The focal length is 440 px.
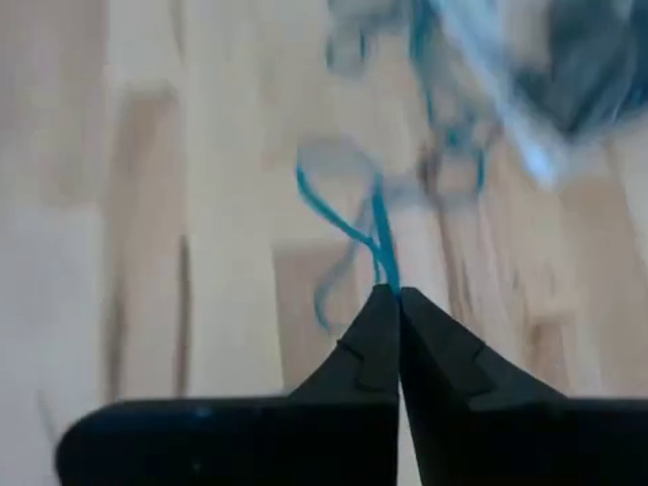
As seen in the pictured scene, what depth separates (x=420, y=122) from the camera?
0.270 m

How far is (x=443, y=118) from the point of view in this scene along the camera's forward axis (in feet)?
0.891

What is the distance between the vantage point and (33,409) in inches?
8.48

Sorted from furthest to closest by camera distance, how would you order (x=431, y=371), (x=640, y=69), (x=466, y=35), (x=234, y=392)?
(x=466, y=35)
(x=640, y=69)
(x=234, y=392)
(x=431, y=371)

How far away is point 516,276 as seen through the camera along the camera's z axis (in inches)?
9.71

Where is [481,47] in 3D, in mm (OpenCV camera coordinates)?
(105, -130, 283)

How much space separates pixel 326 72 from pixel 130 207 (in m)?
0.140

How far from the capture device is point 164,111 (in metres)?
0.261

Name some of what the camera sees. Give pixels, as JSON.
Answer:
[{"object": "single teal band", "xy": [384, 270]}]

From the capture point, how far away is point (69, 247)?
23.7 cm

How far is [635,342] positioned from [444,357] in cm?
23.7

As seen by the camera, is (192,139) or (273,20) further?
(273,20)

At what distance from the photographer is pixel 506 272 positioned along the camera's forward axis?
247 millimetres

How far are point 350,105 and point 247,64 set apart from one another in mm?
68

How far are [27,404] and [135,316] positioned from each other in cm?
5.9

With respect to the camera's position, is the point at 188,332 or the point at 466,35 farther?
the point at 466,35

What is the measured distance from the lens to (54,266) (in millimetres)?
234

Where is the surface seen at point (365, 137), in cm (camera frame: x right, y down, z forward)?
(2.5, -6.4, 26.5)
